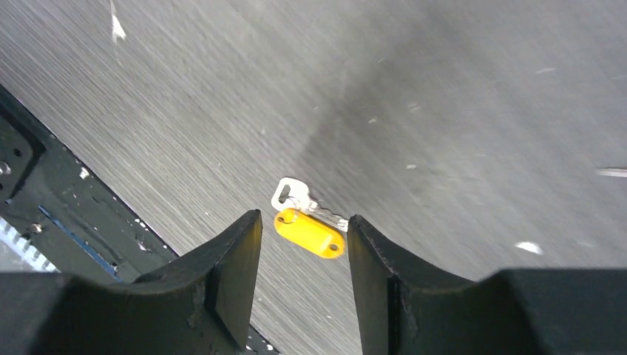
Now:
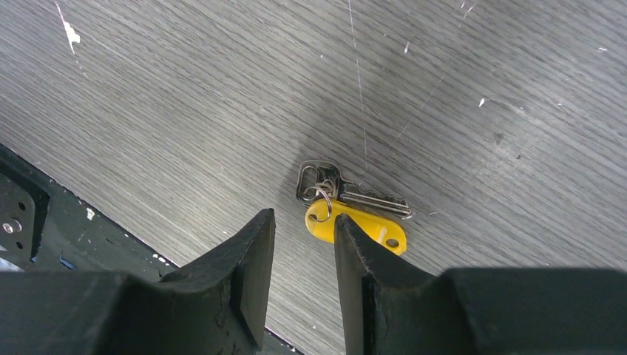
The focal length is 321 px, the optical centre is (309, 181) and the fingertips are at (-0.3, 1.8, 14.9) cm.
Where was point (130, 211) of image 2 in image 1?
[125, 179]
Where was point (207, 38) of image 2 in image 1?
[235, 69]
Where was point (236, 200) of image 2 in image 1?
[223, 191]
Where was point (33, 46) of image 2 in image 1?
[76, 25]
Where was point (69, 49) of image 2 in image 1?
[111, 39]
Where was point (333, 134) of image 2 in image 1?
[311, 162]
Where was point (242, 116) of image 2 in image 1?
[246, 131]
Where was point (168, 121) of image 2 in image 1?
[183, 118]
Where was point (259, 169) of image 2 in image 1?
[248, 173]
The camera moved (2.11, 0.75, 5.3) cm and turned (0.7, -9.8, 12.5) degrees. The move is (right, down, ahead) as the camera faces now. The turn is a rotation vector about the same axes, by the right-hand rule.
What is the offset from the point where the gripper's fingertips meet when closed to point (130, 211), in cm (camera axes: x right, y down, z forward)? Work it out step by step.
Same point in image 1: (125, 179)
Lens distortion: small
With the camera's turn undone = (125, 179) rotated by (-0.7, 9.8, -12.5) degrees = (195, 214)
Shift in x = 195 - 130 = 65 px
Pixels from centre = 195 - 309 = -114 px
Depth = (focal length × move right - pixels from centre × move ahead) / shift = (321 × 2.11 - (-114) × 5.3) / 65 = (677.31 - (-604.2)) / 65 = 1281.51 / 65 = 19.7 cm
Right of the camera = (x - centre x) × depth / focal length = (130 - 309) × 19.7 / 321 = -11.0 cm
Down from the camera = (y - centre y) × depth / focal length = (211 - 181) × 19.7 / 321 = 1.8 cm
Offset = (right, down, depth) - fingertips = (-11.0, 1.8, 19.7) - (-0.3, 1.8, 14.9) = (-10.7, 0.0, 4.8) cm
Would the fingertips close on that exact spot? no
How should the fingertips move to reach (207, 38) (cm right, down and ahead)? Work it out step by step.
Same point in image 1: (235, 69)
Lens distortion: small
With the camera's turn undone = (235, 69) rotated by (-0.7, 9.8, -12.5) degrees = (270, 89)
Shift in x = 270 - 207 = 63 px
Pixels from centre = 270 - 309 = -39 px
Depth = (focal length × move right - pixels from centre × move ahead) / shift = (321 × 2.11 - (-39) × 5.3) / 63 = (677.31 - (-206.7)) / 63 = 884.01 / 63 = 14.0 cm
Right of the camera = (x - centre x) × depth / focal length = (207 - 309) × 14.0 / 321 = -4.4 cm
Down from the camera = (y - centre y) × depth / focal length = (38 - 181) × 14.0 / 321 = -6.2 cm
Offset = (right, down, depth) - fingertips = (-4.4, -6.2, 14.0) - (-0.3, 1.8, 14.9) = (-4.1, -8.0, -0.9) cm
Would the fingertips close on that exact spot? no
